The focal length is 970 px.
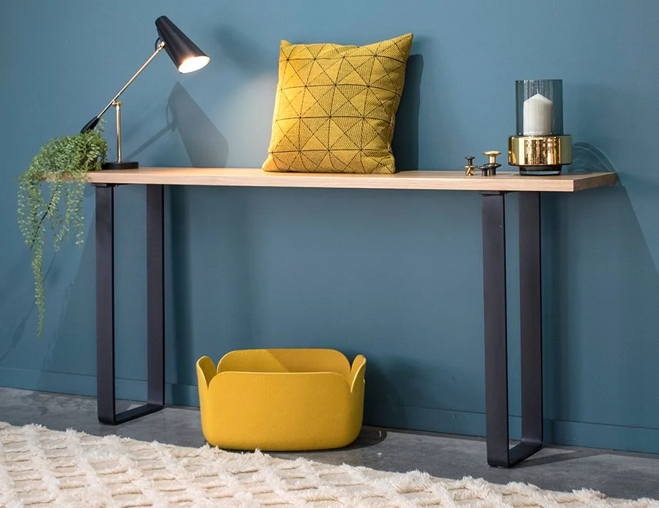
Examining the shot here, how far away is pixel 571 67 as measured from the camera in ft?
8.89

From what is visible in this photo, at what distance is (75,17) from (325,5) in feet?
3.11

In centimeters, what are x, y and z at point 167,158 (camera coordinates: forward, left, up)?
(330, 55, 33)

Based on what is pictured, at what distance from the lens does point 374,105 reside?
9.18 ft

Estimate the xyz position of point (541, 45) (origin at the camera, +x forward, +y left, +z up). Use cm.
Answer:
(274, -60, 59)

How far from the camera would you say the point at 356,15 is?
2.96 m

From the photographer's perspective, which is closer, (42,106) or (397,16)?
(397,16)

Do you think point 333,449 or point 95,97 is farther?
point 95,97

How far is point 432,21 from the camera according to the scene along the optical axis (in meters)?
2.87

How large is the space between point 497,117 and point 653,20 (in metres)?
0.49

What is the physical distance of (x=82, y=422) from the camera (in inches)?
124

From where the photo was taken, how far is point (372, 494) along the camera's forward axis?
7.97ft

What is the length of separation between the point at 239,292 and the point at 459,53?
1.07 m

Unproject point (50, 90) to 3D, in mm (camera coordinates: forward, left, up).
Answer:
(3445, 992, 583)

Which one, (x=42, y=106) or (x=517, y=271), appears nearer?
(x=517, y=271)

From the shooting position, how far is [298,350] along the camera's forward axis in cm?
304

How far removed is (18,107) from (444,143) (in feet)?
5.26

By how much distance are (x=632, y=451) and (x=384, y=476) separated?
2.47 feet

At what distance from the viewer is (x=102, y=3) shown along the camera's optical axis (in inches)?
131

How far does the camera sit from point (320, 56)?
2881 millimetres

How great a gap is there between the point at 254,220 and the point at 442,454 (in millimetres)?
984
